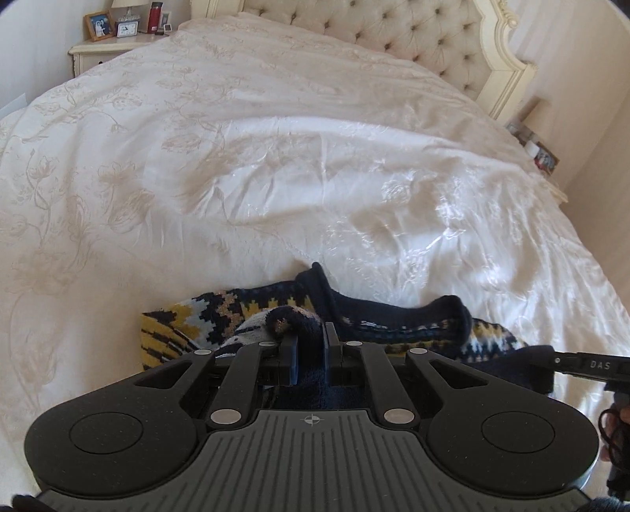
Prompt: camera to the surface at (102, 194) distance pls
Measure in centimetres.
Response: 26.6 centimeters

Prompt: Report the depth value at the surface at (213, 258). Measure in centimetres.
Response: 24.7 centimeters

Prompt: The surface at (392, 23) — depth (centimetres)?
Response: 105.3 centimeters

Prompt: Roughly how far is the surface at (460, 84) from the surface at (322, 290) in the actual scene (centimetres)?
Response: 163.3 centimeters

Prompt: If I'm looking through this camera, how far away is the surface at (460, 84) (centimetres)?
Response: 124.8 centimeters

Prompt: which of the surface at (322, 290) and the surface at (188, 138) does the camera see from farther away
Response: the surface at (188, 138)

